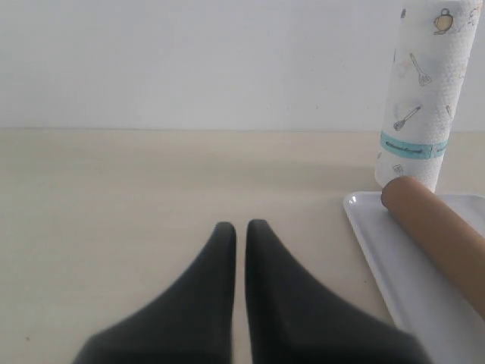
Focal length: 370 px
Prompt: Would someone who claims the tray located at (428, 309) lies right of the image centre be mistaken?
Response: no

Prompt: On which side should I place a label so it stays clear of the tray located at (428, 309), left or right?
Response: left

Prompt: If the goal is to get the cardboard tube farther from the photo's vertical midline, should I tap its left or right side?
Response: left

